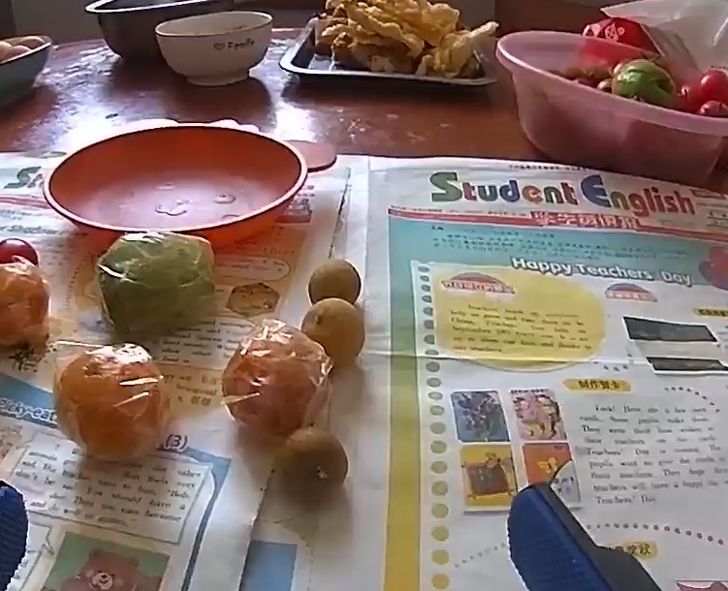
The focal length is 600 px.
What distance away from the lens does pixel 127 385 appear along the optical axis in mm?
178

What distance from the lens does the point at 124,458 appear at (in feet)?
0.59

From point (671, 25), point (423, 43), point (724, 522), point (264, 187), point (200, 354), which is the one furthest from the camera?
point (423, 43)

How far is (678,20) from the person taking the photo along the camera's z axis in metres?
0.44

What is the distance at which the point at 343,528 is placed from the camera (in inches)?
7.08

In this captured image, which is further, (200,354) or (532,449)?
(200,354)

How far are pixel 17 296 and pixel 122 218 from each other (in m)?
0.11

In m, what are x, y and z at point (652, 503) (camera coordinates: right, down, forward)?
(0.108, 0.072, 0.189)

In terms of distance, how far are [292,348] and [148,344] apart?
3.11 inches

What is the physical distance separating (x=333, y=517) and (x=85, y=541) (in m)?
0.08

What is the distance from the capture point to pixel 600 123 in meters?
0.35

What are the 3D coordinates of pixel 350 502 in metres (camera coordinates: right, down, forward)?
(-0.003, 0.068, 0.188)

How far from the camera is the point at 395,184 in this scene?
0.36 meters

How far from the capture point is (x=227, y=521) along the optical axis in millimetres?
175

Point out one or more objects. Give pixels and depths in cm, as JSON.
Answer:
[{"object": "shallow orange plastic plate", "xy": [176, 185], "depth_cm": 35.1}, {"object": "pink plastic basket", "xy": [623, 112], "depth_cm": 33.2}]

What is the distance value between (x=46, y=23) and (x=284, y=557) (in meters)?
1.47

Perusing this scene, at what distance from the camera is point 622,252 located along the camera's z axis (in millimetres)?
322

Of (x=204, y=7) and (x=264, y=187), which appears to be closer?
(x=264, y=187)
